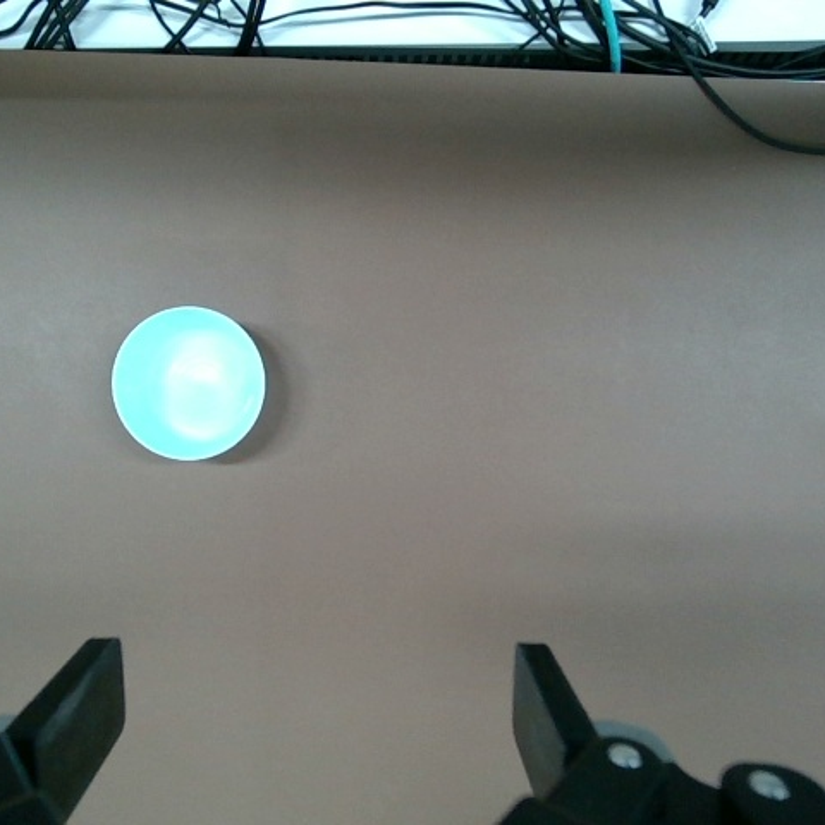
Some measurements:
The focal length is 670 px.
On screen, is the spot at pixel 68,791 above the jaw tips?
no
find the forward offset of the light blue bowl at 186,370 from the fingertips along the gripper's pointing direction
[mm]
about 401 millimeters
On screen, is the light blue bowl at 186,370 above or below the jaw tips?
above
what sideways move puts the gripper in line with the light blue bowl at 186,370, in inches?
5.4 inches to the left
